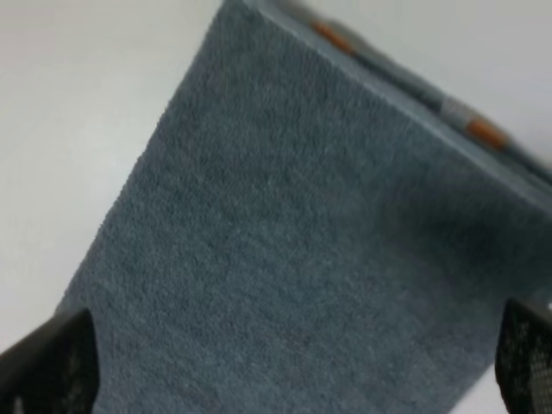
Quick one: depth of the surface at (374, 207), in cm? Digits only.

22.8

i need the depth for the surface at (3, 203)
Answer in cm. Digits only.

27.8

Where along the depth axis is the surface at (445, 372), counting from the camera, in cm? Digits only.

24.3

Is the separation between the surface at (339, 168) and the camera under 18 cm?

no

